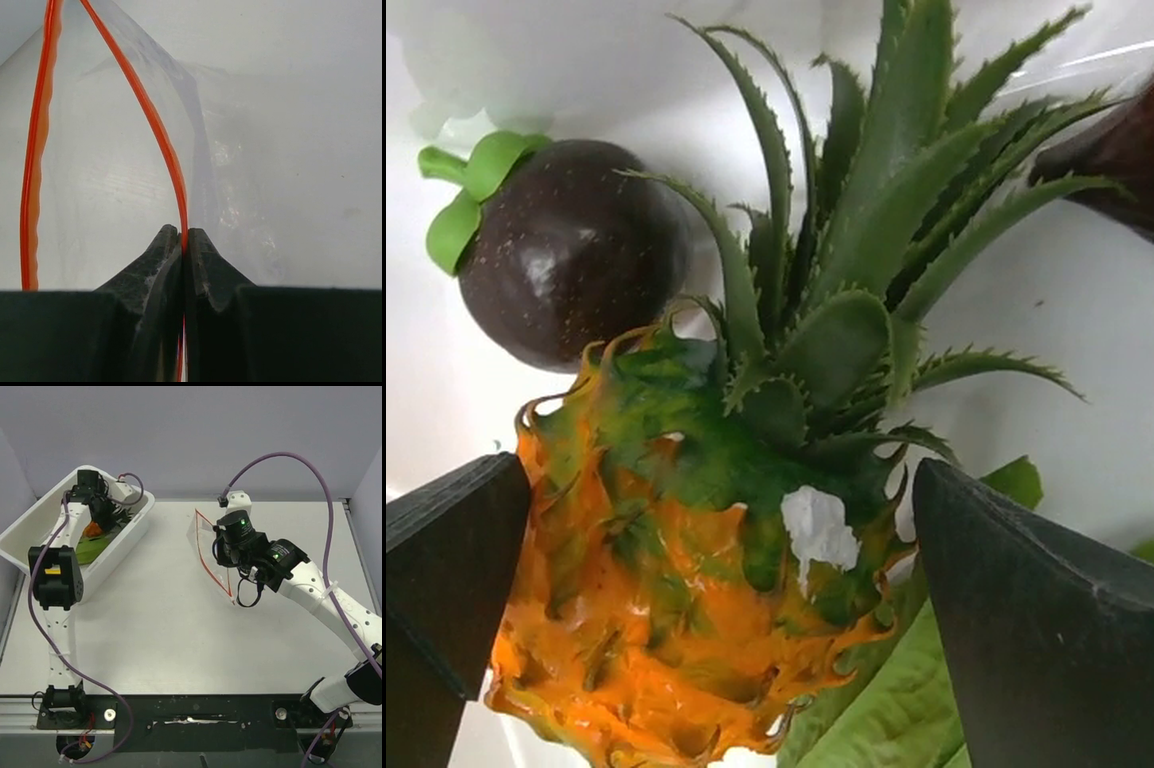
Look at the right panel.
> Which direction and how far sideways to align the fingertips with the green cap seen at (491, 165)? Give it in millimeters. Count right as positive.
-57
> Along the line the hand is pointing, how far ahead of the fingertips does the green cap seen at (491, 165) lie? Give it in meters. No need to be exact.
0.07
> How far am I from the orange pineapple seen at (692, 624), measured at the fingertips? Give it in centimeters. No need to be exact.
4
